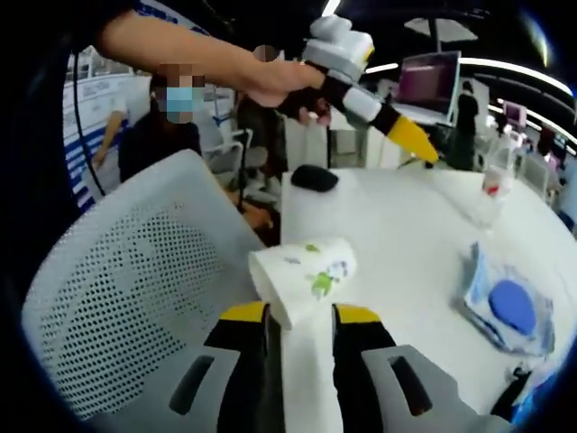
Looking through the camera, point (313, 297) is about 13.6 centimeters away.
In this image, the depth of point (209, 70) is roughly 15.5 centimeters.
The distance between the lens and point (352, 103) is 14.7 centimeters.
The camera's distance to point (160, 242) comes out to 10.7 centimeters.
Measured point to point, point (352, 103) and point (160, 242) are 19.4 centimeters apart.
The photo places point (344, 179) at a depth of 39.3 centimeters.
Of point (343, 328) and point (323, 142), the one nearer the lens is point (343, 328).
